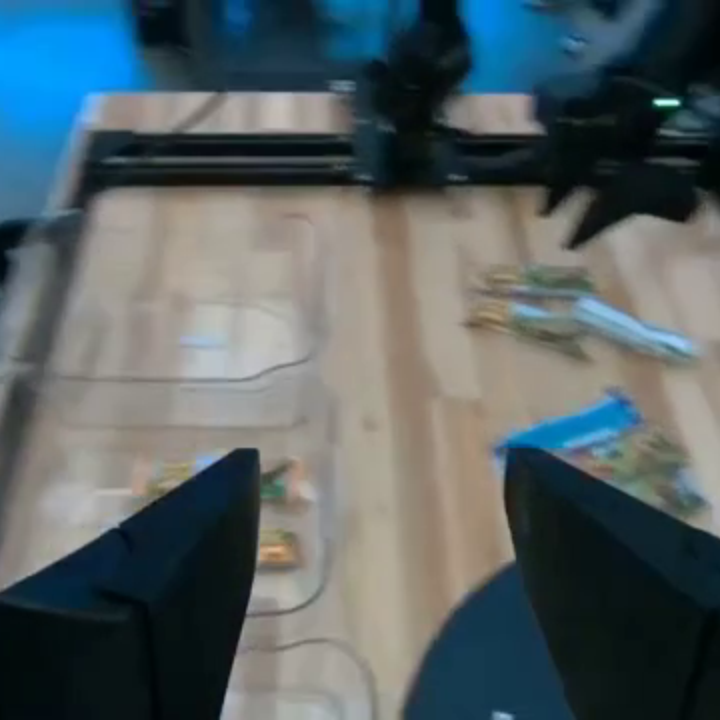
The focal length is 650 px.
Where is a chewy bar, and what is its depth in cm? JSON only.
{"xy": [545, 327], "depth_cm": 63.1}
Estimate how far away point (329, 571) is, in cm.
49.8
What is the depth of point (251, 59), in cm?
240.7
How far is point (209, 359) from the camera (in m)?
0.617
